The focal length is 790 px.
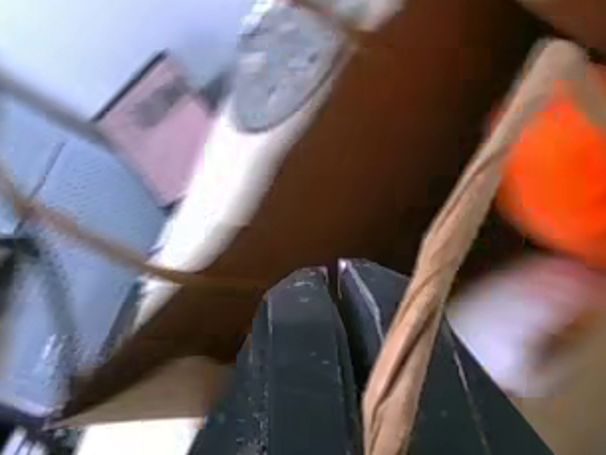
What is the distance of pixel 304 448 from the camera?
0.206ft

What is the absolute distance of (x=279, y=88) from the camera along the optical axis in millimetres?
711

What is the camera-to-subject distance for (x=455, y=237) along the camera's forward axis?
0.076 metres

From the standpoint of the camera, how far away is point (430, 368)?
0.230 feet

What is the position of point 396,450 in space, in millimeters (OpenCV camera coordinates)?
(7, 18, 63)

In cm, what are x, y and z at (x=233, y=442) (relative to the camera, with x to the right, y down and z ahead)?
(-0.6, 1.8, 6.6)

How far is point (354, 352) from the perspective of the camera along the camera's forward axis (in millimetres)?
76

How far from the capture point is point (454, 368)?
72 mm

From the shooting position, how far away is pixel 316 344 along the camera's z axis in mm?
74

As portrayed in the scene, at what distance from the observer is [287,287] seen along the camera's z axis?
0.287ft

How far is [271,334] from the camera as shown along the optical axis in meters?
0.076

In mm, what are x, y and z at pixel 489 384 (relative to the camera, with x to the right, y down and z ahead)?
(17, 14, 71)
